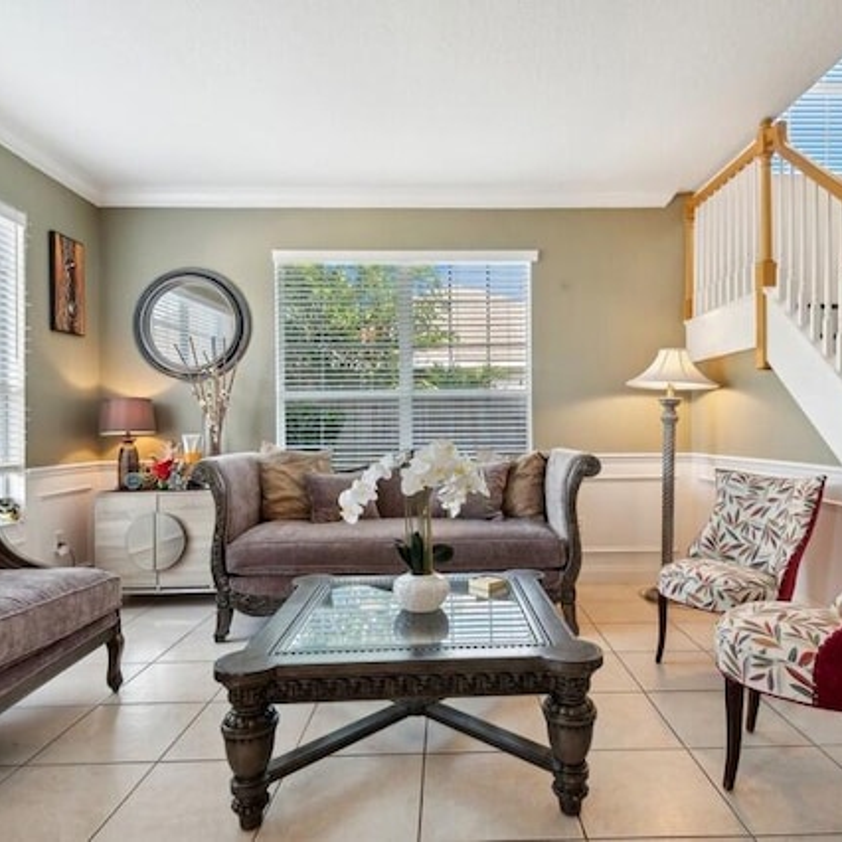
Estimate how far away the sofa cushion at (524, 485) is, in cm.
343.9
